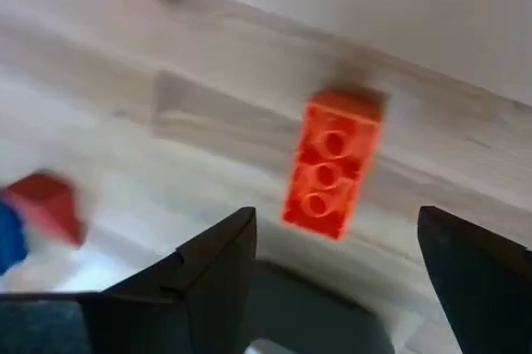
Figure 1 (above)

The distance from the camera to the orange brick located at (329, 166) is 148 mm.
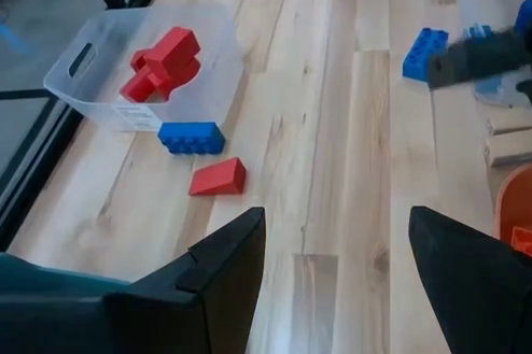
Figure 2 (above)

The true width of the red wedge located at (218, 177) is 33 mm.
